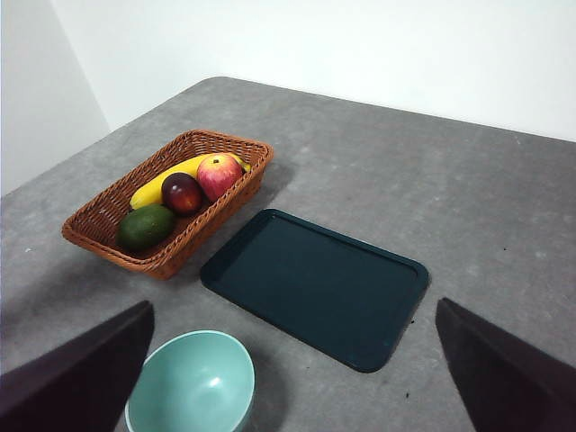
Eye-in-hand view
1. teleop here, will the red-orange apple fit between the pads at 0.03 m open?
A. Yes B. No
B. No
2. Measure how far the banana seen at [148, 193] and the dark tray seen at [315, 283] are from each other.
A. 0.299 m B. 0.479 m
A. 0.299 m
3. Does the dark maroon fruit measure less than 0.1 m from side to side?
A. Yes B. No
A. Yes
4. What is the distance between the camera and the brown wicker basket?
A. 0.561 m B. 0.313 m
A. 0.561 m
